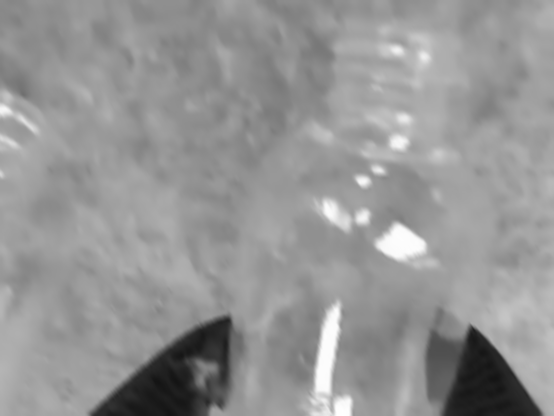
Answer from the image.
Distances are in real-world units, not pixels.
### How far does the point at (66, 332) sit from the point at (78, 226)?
The distance is about 3.6 centimeters.

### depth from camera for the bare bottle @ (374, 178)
The camera is 10.5 centimeters from the bare bottle @ (374, 178).

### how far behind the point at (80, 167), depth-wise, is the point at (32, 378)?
Estimated 4.2 centimeters.

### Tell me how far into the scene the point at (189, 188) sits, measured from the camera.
12.3 centimeters, roughly.

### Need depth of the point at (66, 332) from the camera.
It's about 15.6 centimeters away.

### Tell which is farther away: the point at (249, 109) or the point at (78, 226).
the point at (78, 226)

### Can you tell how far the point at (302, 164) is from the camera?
It's 11.2 centimeters away.

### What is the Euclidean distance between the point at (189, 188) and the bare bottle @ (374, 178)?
Looks like 4.1 centimeters.

